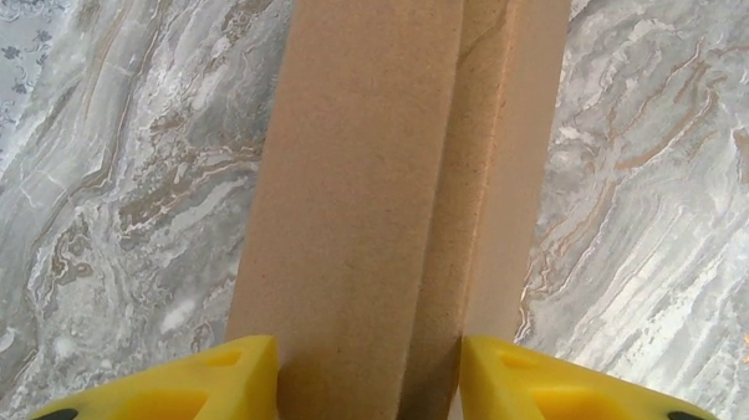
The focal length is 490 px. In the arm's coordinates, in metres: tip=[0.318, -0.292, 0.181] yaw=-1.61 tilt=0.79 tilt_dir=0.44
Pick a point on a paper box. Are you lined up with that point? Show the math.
Paper box: at (370, 131)
Spot straight below the gripper: (370, 364)
Offset right in the image: about 0.003 m
Offset up in the image: about 0.044 m
Image right, in the arm's axes = (cos(yaw), sin(yaw)) = (cos(-1.61), sin(-1.61)) = (-0.039, -0.999)
Image up, in the arm's axes = (-sin(yaw), cos(yaw)) = (0.999, -0.039)
Move = offset right * image right + offset up * image up = 0.003 * (-0.039, -0.999) + 0.044 * (0.999, -0.039) = (0.044, -0.005) m
New position = tip + move = (0.318, -0.292) + (0.044, -0.005) = (0.362, -0.297) m
Distance to move = sqrt(0.044^2 + (-0.005)^2) = 0.044 m
Lined up (within 0.02 m)? 0.044 >= 0.02, so no
